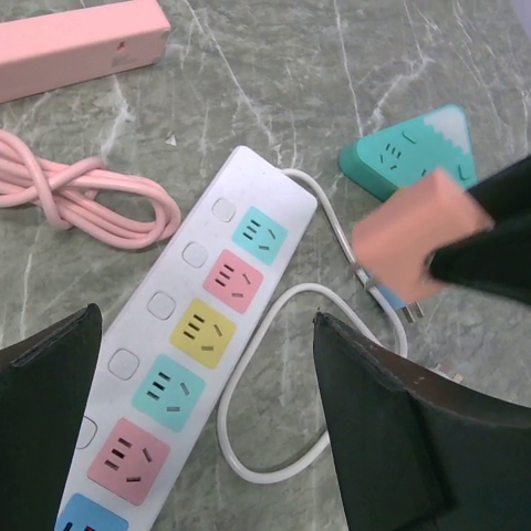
Query: If the white power strip tows the teal triangular socket block @ <391, 159> behind it, which way is the pair heading in the image, right or left?
Result: left
Query: Which side edge of the image does the teal triangular socket block @ <391, 159> manage to be nearer to than the white power strip, right or left?
Result: right
Query: With focus locked on the teal triangular socket block @ <391, 159>, does the white power strip sit in front of the focus or behind the focus?
Result: in front of the focus
Query: If y grows downward from the top of the photo, does the teal triangular socket block @ <391, 159> have a bigger y than the white power strip?
Result: no
